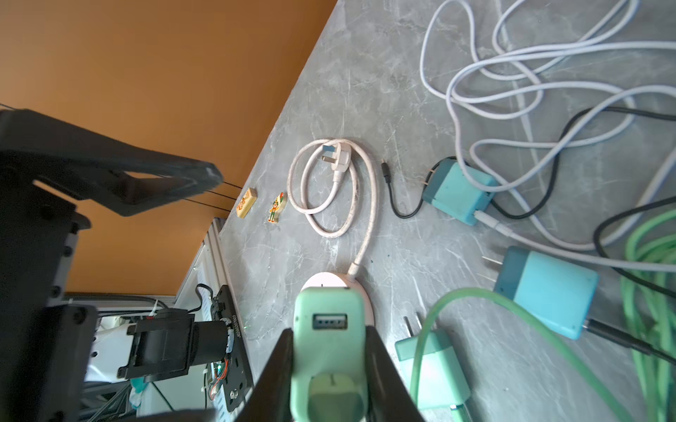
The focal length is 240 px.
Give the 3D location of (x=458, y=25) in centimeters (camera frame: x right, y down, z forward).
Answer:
(14.7, -19.1, 27.1)

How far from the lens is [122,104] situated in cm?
45.2

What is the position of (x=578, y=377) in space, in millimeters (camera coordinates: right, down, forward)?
(155, 102, 148)

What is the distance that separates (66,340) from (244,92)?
52.2 centimetres

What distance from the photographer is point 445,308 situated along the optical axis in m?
0.21

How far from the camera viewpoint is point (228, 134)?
0.57 m

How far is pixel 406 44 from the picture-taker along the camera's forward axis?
0.32 m

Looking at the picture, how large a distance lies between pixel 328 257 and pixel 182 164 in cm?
23.4

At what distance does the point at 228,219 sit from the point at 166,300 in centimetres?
34.0

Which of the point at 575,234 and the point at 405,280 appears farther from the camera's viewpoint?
the point at 405,280

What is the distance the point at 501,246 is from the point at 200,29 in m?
0.57

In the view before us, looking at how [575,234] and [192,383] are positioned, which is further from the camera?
[192,383]

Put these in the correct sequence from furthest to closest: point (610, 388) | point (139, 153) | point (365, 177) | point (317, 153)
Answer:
point (317, 153) → point (365, 177) → point (610, 388) → point (139, 153)

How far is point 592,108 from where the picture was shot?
0.546 feet

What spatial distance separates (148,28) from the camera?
1.370 ft

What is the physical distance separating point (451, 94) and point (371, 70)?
0.16 metres

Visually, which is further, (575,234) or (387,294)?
(387,294)

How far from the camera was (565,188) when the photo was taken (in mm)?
174

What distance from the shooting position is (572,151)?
0.579ft

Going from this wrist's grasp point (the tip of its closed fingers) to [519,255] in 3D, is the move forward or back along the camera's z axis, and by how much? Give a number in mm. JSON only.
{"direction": "forward", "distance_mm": 68}

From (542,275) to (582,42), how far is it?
0.17m

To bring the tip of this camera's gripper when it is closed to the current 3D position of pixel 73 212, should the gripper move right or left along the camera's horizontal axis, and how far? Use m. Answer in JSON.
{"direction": "left", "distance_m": 0.144}

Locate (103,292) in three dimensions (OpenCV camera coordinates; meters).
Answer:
(-0.582, 0.214, 0.611)

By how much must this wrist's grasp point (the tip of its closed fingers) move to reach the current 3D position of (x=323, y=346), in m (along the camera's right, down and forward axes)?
(-0.001, -0.004, -0.013)

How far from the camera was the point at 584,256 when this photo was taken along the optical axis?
146mm

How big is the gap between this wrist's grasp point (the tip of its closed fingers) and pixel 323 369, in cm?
1.5

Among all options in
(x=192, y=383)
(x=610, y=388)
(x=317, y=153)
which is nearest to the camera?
(x=610, y=388)
